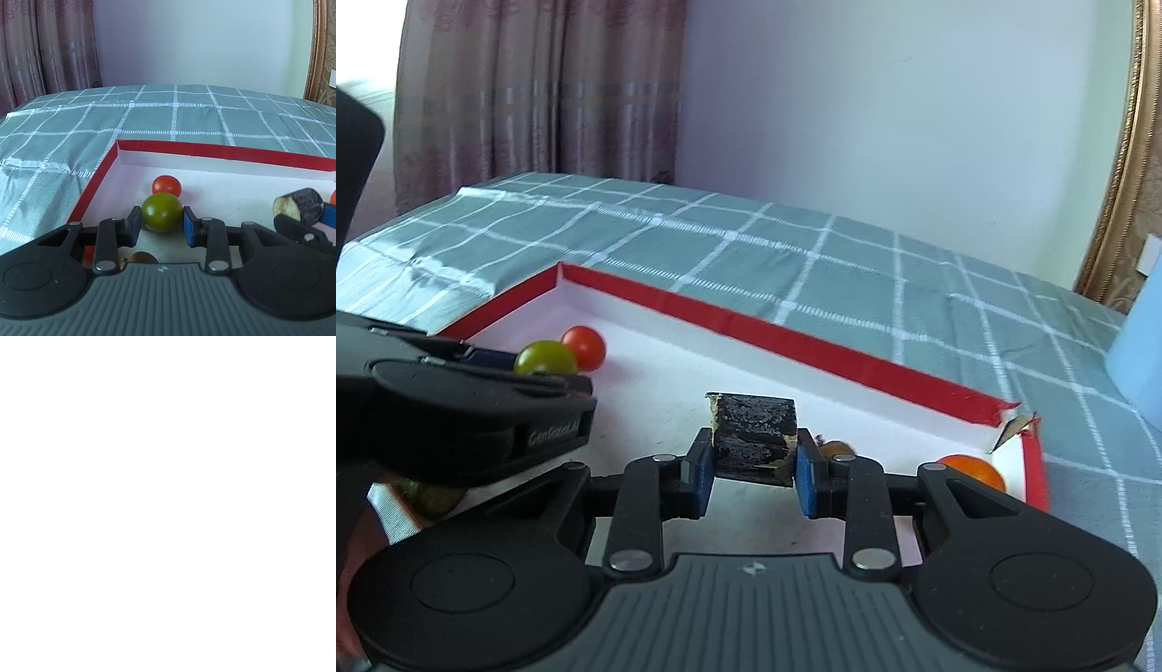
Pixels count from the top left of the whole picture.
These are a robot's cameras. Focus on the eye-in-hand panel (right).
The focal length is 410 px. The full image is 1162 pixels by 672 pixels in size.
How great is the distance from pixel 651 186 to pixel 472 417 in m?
0.587

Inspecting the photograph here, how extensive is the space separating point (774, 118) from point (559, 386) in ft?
3.660

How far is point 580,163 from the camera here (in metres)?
0.955

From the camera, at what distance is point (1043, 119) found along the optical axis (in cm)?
66.9

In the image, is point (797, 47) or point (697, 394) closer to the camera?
point (697, 394)

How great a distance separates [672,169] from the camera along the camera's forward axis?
1291 mm

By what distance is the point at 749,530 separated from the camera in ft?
0.530

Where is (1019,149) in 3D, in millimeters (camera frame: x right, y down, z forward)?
(626, -437, 737)

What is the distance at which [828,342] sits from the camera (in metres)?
0.226

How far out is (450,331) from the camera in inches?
7.83

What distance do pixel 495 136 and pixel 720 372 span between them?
89.5 centimetres

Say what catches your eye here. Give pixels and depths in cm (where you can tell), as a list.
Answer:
- orange tomato (974, 469)
- dark stubby cut chunk (756, 438): 12.8 cm

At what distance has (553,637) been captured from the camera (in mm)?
37

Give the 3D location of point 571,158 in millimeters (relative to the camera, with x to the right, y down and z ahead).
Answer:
(-466, -466, 941)

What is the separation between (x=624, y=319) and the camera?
270mm

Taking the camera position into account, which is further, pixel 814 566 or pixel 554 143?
pixel 554 143

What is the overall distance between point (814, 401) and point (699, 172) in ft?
3.865

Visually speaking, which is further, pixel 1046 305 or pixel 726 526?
pixel 1046 305
